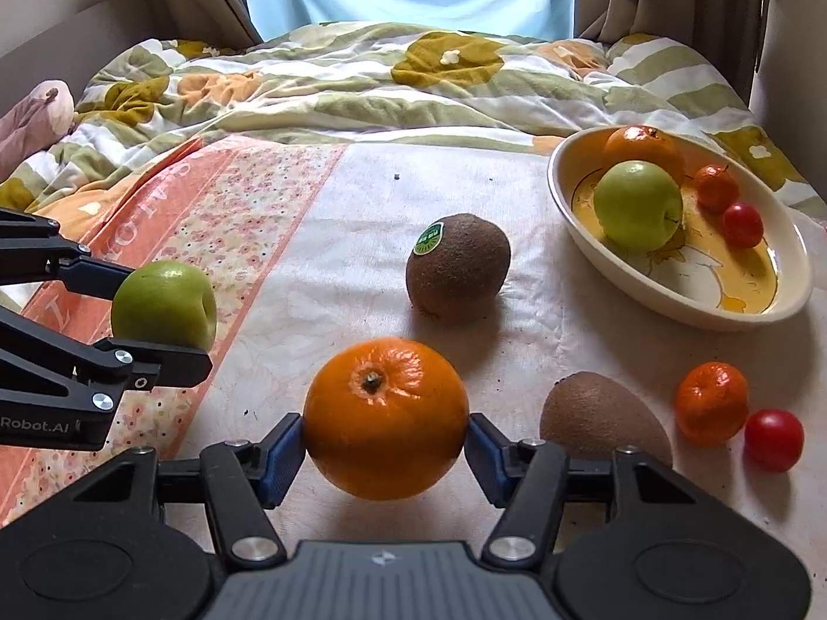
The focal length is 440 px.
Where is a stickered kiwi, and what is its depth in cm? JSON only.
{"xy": [458, 272], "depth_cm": 20.3}
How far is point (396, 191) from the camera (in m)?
0.305
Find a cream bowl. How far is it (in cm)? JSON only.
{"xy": [728, 316], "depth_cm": 16.1}
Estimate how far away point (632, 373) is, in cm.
19.1
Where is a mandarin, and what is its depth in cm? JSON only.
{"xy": [712, 404], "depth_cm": 14.5}
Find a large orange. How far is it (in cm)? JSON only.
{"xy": [385, 421], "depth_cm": 11.6}
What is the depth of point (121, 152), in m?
0.819
